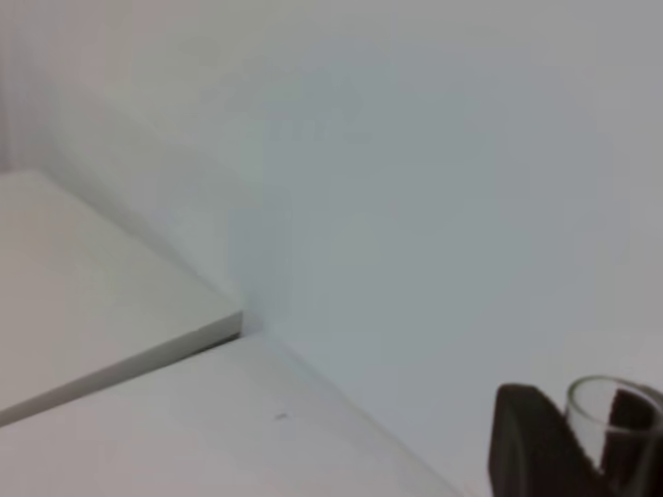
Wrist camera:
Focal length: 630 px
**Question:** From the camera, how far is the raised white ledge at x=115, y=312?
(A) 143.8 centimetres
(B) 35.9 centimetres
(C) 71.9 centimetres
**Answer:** C

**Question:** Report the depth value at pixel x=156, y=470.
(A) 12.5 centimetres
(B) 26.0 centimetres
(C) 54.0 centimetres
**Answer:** C

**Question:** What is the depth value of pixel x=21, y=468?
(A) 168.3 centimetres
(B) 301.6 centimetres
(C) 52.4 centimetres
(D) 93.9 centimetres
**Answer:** C

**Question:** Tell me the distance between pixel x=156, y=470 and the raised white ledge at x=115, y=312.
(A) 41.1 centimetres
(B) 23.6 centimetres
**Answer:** B

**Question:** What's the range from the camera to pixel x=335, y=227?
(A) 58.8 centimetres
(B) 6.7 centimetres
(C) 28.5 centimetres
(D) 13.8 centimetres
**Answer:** A

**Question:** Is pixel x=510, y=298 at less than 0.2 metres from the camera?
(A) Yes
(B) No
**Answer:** B

